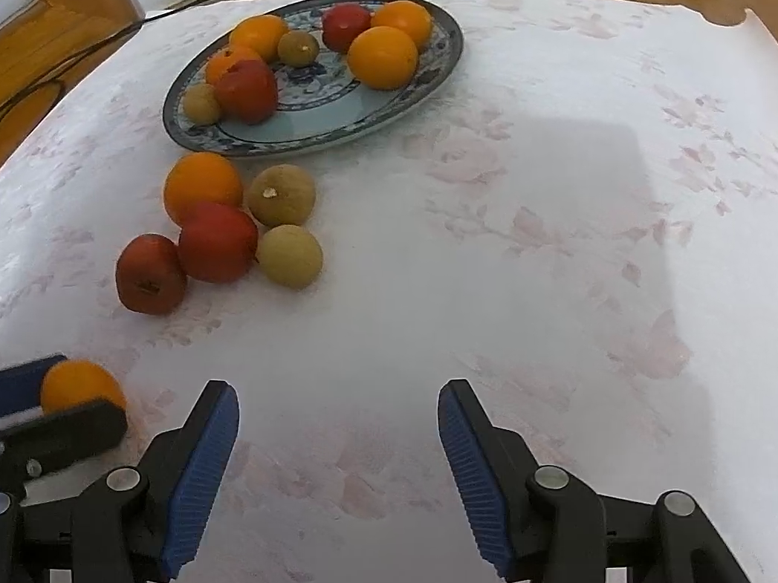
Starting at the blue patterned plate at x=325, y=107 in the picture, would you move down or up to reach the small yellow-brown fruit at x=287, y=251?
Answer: down
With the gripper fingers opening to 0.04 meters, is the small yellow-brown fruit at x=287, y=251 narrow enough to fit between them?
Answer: yep
